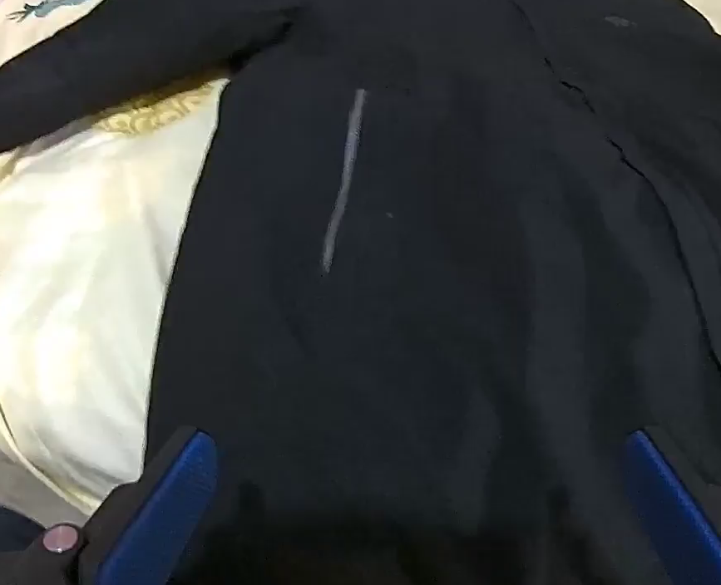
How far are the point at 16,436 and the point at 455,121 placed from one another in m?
0.28

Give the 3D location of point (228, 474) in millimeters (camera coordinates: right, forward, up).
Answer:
(-48, 171, -64)

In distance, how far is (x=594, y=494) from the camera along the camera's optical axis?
0.16 metres

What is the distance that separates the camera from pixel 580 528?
0.15 metres

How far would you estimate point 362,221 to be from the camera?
0.23 meters

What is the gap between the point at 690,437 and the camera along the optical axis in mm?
169

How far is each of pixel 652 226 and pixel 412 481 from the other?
0.548 ft

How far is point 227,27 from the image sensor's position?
325 mm

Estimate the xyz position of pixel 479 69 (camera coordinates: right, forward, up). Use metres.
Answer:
(0.073, 0.298, 0.142)

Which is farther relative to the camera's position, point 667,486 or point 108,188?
point 108,188

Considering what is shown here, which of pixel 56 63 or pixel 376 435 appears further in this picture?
pixel 56 63

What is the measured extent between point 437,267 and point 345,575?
0.13 m

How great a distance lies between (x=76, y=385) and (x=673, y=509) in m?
0.22

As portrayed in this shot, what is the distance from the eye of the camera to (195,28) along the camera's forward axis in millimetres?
320

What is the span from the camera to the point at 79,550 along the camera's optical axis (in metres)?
0.07

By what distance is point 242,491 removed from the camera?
168 millimetres

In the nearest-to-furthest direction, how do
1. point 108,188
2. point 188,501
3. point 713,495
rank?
point 713,495 < point 188,501 < point 108,188

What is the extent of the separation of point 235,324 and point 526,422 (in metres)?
0.12

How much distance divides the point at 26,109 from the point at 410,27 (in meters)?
0.28

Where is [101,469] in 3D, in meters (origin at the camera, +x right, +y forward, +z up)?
(-0.109, 0.187, -0.073)

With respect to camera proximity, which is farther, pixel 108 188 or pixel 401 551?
pixel 108 188

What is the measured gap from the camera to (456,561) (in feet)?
0.51

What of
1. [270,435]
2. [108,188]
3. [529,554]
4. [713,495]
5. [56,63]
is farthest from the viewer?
[56,63]
